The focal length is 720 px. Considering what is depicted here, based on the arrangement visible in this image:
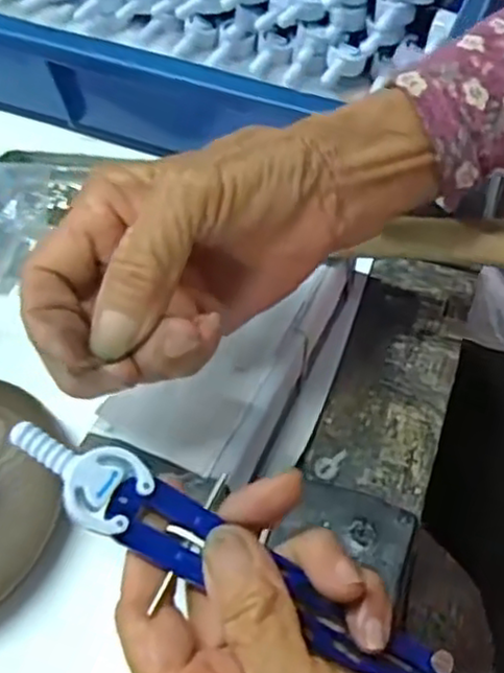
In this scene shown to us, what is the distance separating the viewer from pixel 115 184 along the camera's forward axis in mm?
244

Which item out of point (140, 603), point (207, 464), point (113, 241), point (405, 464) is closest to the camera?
point (140, 603)

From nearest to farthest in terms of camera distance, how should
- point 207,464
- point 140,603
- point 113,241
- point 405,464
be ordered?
point 140,603
point 113,241
point 207,464
point 405,464

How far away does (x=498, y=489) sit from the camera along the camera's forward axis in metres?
0.544

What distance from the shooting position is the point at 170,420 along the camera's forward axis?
0.922 feet

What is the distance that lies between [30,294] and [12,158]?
244 millimetres

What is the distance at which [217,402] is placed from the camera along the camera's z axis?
0.287 metres

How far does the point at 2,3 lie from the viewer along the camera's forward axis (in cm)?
54.0

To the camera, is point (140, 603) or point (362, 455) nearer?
point (140, 603)

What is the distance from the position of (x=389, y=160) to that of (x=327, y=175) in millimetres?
26

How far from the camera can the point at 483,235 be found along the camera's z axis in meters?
0.308

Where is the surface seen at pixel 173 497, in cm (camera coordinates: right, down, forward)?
(-2.4, 4.9, 22.7)

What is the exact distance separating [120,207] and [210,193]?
0.127 feet

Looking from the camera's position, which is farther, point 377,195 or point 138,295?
point 377,195

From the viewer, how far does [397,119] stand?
25.6 cm

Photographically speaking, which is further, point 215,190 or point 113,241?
point 113,241

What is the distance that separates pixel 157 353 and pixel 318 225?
74 mm

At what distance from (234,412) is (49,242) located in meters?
0.096

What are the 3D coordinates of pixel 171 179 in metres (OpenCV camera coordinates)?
(-0.024, -0.048, 0.219)

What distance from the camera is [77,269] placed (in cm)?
23.6

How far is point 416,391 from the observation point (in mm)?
337

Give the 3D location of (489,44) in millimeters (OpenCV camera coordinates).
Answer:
(89, -109, 260)

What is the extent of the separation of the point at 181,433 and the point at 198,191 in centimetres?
10.1
